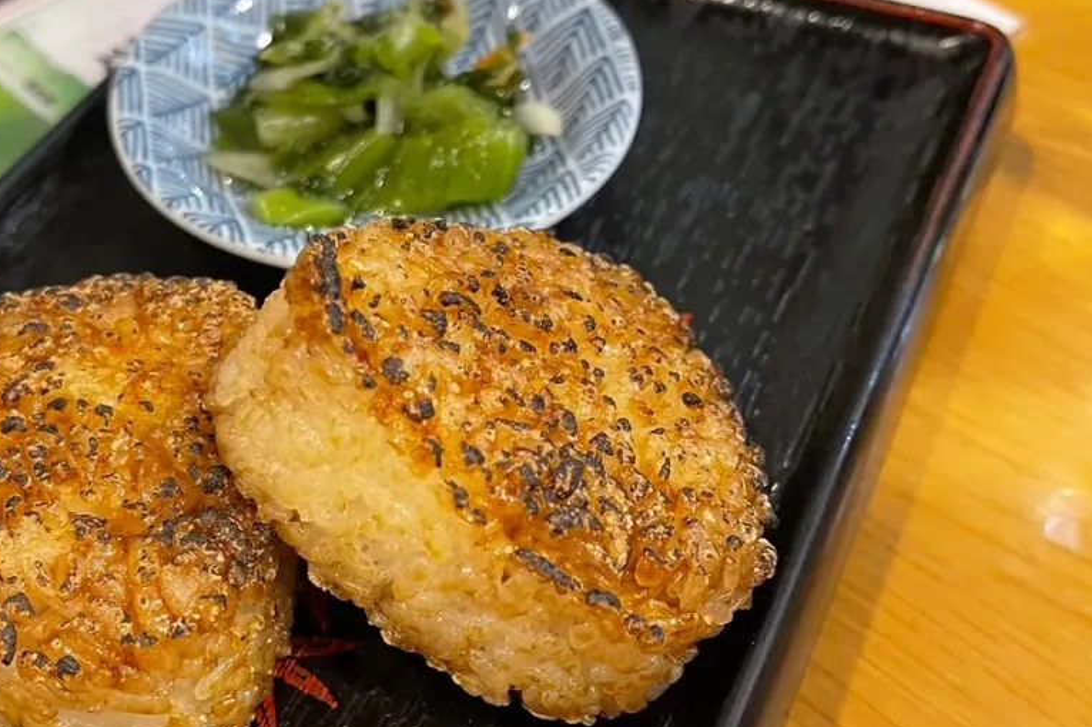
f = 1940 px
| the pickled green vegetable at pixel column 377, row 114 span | 2.2 in |
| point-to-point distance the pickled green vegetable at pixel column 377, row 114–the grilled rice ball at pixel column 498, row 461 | 3.8 in |
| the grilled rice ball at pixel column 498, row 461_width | 2.8 in |
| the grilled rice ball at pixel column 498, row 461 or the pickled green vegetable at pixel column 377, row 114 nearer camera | The grilled rice ball |
